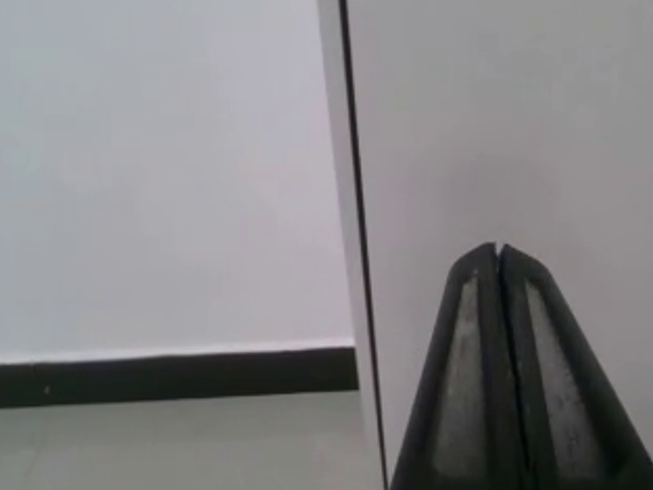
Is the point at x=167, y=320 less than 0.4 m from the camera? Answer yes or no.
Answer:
no
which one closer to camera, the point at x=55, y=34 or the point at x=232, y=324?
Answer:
the point at x=55, y=34
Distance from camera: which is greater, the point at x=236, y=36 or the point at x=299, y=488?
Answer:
the point at x=299, y=488
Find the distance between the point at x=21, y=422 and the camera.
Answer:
approximately 0.905 m
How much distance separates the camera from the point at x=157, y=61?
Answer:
approximately 0.659 m
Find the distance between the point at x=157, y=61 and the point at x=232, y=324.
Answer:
approximately 0.317 m
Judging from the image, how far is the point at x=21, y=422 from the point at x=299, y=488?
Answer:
approximately 0.370 m
